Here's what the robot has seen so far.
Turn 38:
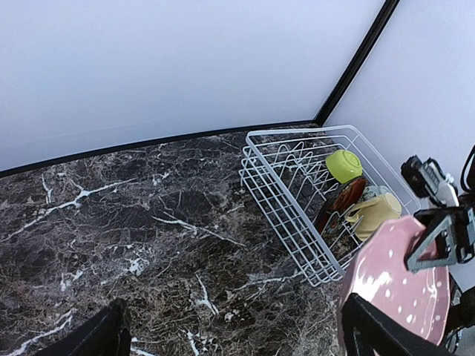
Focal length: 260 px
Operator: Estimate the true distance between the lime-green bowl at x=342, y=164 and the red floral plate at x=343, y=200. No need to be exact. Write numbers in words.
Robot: twenty centimetres
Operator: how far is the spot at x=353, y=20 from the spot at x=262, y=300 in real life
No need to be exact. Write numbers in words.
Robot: seventy-five centimetres
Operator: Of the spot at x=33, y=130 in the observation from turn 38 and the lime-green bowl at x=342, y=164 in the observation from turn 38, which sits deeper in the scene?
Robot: the lime-green bowl at x=342, y=164 in the observation from turn 38
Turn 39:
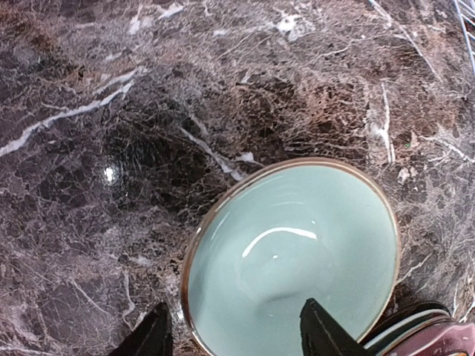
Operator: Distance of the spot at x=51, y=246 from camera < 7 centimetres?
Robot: no
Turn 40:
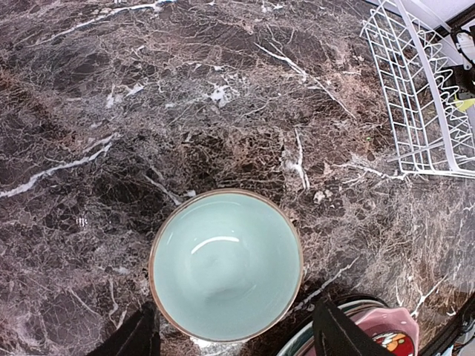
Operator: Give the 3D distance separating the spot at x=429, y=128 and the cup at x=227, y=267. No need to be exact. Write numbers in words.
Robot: forty-six centimetres
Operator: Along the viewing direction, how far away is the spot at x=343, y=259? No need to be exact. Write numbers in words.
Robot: twenty-eight centimetres
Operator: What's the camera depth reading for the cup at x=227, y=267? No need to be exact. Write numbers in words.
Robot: twenty-one centimetres
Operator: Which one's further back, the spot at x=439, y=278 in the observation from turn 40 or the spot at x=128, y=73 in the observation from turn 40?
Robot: the spot at x=439, y=278 in the observation from turn 40
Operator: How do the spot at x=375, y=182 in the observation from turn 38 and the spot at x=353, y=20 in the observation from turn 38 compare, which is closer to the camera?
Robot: the spot at x=353, y=20 in the observation from turn 38
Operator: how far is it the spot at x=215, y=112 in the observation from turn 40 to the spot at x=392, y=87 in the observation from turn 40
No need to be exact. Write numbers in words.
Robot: thirty-three centimetres
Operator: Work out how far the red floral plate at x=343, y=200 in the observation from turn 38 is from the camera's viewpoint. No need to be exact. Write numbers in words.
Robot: forty-five centimetres
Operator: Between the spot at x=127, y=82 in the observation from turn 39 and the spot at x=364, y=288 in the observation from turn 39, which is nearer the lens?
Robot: the spot at x=364, y=288 in the observation from turn 39
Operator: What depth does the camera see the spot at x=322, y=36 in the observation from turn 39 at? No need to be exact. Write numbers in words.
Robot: eighteen centimetres
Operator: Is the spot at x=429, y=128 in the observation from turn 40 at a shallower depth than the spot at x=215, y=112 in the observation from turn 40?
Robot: no
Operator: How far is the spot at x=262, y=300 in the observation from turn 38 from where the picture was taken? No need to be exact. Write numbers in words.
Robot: thirty-eight centimetres
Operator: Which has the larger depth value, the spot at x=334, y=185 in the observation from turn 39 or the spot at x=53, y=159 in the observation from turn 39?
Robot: the spot at x=53, y=159 in the observation from turn 39
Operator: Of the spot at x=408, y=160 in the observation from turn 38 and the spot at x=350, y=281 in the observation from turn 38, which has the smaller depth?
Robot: the spot at x=350, y=281 in the observation from turn 38
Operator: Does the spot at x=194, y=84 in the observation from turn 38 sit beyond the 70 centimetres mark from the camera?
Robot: no
